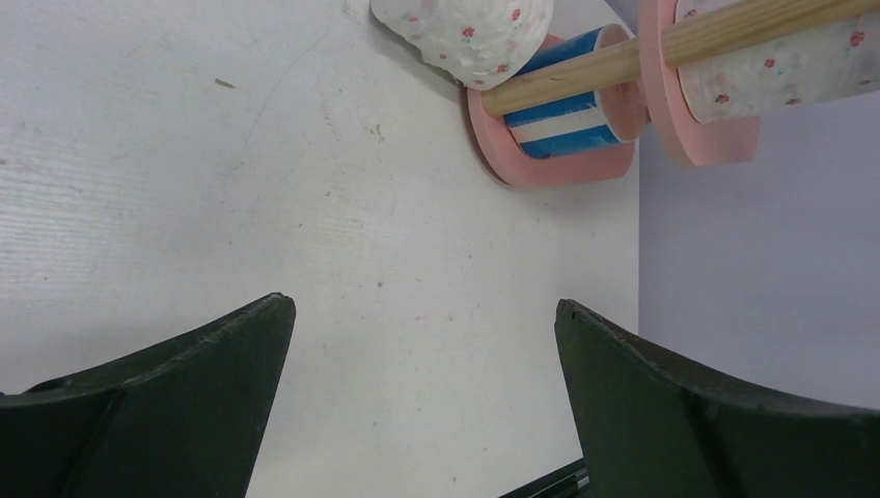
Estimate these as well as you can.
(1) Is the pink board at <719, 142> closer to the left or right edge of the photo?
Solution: right
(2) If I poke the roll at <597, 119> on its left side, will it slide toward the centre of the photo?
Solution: no
